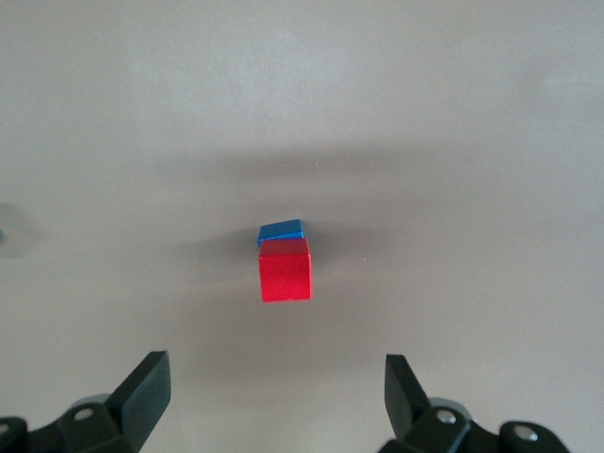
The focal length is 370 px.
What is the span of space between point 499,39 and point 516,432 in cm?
42.0

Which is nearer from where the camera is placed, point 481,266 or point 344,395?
point 481,266

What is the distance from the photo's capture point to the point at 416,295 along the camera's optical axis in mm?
477

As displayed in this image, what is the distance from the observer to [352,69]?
39.2cm

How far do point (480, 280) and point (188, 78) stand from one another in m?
0.430

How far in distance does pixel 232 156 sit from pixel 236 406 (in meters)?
0.348

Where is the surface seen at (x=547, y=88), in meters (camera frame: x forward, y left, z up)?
(0.407, -0.277, 0.155)

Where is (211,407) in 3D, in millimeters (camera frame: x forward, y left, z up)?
(514, 127, -255)

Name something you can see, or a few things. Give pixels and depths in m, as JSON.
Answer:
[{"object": "red block", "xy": [283, 268], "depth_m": 0.351}, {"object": "blue block", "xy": [282, 231], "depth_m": 0.405}]

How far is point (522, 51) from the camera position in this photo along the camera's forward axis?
0.395m

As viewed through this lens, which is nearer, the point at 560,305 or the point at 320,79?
the point at 320,79

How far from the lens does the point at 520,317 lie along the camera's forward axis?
19.49 inches

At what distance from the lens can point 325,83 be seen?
39.5 centimetres

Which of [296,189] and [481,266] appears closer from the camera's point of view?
[296,189]

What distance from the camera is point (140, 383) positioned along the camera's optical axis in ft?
0.407

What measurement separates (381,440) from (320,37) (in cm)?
55.6

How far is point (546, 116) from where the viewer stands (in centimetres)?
41.7

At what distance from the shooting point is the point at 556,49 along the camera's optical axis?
15.58 inches
